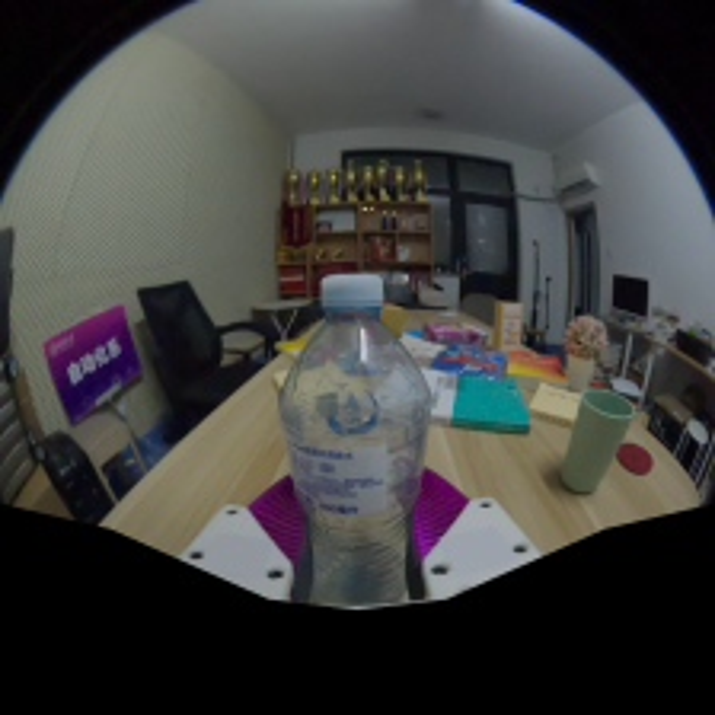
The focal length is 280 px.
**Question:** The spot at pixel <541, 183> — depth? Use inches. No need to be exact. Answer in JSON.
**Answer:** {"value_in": 109}

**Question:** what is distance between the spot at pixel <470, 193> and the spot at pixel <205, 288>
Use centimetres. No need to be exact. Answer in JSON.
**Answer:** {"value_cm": 334}

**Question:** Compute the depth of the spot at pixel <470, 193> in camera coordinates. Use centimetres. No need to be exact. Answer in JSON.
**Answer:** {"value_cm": 302}

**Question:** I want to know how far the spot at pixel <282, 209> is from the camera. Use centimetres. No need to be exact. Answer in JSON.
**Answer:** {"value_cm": 305}

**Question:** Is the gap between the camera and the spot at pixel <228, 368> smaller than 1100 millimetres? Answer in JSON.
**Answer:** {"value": false}

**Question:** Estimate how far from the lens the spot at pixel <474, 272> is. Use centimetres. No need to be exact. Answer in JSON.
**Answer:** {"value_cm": 335}

